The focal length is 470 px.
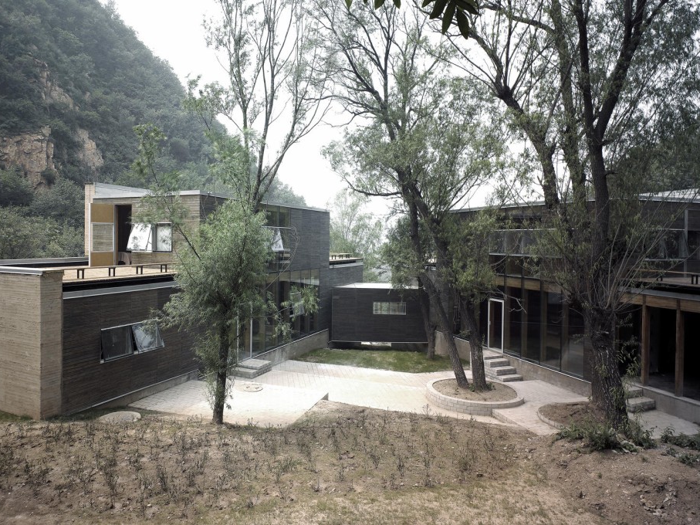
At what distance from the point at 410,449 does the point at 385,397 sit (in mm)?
5045

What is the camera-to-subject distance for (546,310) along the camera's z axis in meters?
14.0

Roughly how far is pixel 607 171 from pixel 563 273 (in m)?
2.08

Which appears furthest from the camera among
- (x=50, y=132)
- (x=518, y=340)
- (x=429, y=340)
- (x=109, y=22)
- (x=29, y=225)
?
(x=109, y=22)

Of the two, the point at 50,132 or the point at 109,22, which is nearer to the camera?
the point at 50,132

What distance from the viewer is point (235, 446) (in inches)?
290

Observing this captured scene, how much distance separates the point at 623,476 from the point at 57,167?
4028 cm

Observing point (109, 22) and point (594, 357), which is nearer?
point (594, 357)

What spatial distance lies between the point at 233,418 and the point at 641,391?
9490 millimetres

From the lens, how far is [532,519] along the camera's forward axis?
5283 mm

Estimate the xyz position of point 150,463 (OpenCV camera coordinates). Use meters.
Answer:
(-2.77, 2.79, 6.40)

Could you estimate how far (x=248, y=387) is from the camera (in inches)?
490

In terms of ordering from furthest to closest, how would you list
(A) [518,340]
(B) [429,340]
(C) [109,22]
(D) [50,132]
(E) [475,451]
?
(C) [109,22] → (D) [50,132] → (B) [429,340] → (A) [518,340] → (E) [475,451]

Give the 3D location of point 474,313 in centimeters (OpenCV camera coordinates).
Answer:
(462, 191, 1744)

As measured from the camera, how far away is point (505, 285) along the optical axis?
15699 mm

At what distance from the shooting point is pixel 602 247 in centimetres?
879

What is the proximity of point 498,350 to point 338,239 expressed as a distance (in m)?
24.6

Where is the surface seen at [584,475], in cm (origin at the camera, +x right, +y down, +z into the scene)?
(316, 288, 635)

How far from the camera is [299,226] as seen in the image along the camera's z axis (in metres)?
17.9

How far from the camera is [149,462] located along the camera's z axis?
21.2 ft

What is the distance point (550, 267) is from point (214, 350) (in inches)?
285

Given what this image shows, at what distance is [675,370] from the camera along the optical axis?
10.5 m

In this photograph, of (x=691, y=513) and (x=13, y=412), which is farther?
(x=13, y=412)
